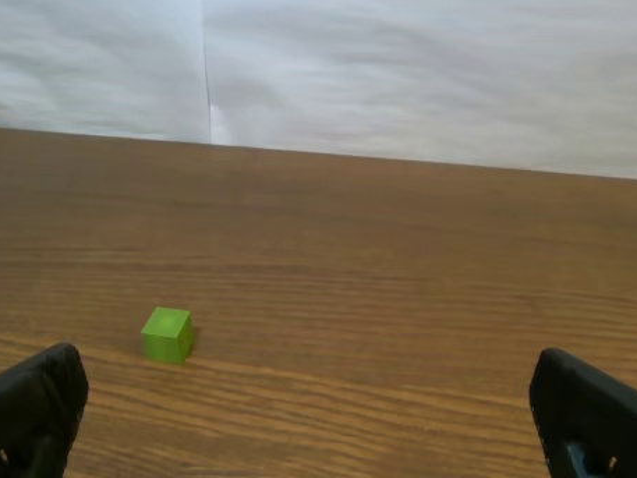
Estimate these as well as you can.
Where does the small green plastic cube at 166,332 sit laterally compared with the fingertips? Roughly is fine.
Best guess: 0.10 meters left.
the depth at the small green plastic cube at 166,332? Roughly is fine.
The depth is 0.30 meters.
